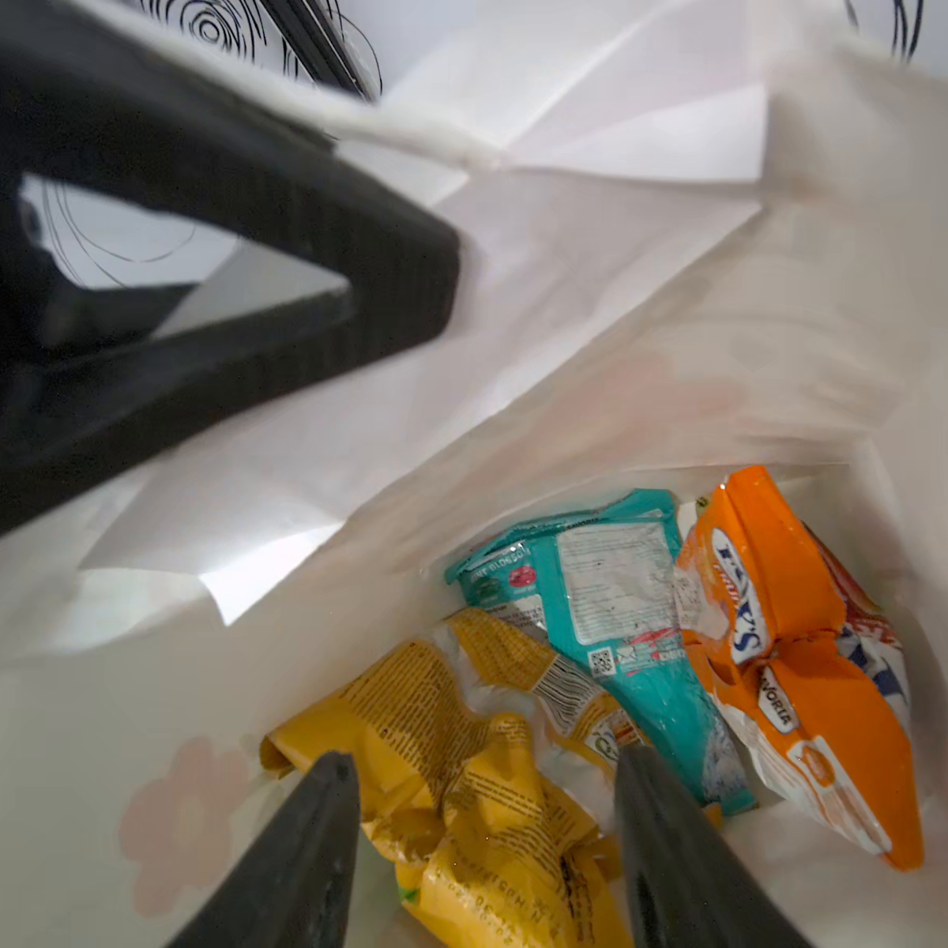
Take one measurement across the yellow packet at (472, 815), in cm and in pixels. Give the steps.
Actual span ≈ 10.9 cm
Opposite edges: (401, 887), (600, 688)
Span in pixels = √((600 − 401)² + (887 − 688)²) = 281 px
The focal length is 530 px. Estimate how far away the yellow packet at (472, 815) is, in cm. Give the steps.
Depth = focal length × actual span / span in pixels = 530 × 10.9 / 281 = 20.6 cm
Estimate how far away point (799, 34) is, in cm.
6.1
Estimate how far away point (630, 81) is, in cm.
6.3
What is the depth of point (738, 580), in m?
0.176
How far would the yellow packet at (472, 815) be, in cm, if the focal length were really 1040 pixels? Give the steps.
Depth = focal length × actual span / span in pixels = 1040 × 10.9 / 281 = 40.3 cm
